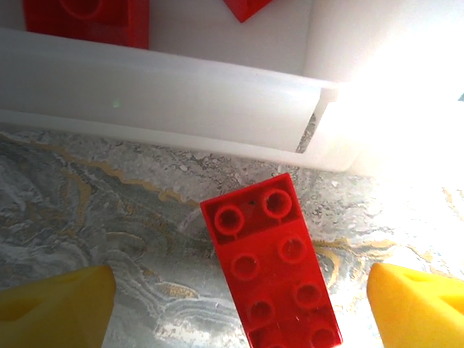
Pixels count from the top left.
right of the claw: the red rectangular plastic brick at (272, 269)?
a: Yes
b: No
a: Yes
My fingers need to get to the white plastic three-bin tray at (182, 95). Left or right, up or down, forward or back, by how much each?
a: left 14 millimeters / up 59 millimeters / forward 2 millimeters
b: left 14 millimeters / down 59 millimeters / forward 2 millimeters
a: left 14 millimeters / up 59 millimeters / forward 2 millimeters
